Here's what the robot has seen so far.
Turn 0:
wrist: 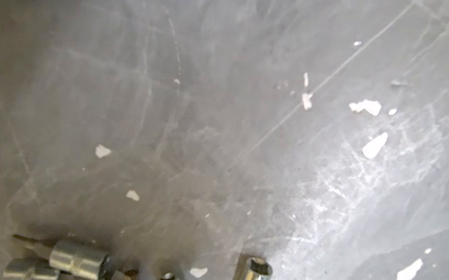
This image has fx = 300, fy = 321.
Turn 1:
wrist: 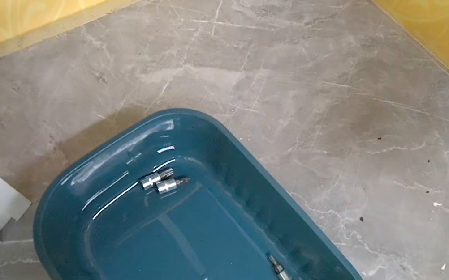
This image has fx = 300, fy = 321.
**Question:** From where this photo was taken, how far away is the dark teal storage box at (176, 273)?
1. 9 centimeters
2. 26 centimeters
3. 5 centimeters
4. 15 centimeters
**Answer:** 2

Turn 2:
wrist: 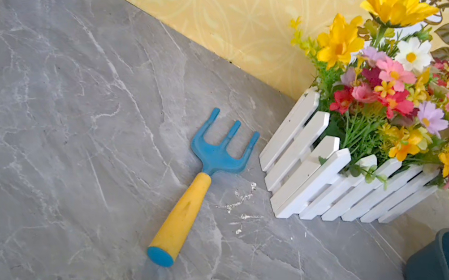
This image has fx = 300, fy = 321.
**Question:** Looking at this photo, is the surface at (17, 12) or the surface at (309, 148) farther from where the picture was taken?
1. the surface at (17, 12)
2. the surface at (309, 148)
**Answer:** 1

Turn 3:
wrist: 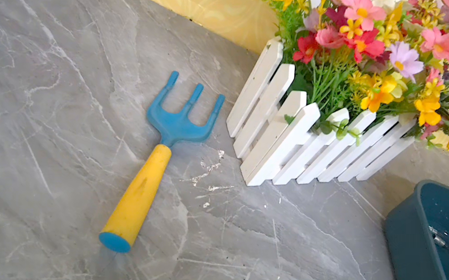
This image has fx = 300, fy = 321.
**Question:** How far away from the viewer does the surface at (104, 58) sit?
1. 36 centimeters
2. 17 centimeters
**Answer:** 1

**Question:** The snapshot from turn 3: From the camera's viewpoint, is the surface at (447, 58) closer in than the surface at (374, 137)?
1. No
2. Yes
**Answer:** 2

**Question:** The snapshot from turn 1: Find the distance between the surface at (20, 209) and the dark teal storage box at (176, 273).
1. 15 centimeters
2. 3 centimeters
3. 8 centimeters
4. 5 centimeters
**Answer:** 1

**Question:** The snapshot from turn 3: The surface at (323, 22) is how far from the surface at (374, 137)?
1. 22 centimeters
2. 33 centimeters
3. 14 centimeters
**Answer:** 3

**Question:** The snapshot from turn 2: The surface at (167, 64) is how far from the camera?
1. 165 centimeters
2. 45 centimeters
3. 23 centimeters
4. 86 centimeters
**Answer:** 2

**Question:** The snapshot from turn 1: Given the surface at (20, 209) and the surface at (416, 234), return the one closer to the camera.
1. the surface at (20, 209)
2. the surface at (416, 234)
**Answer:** 1

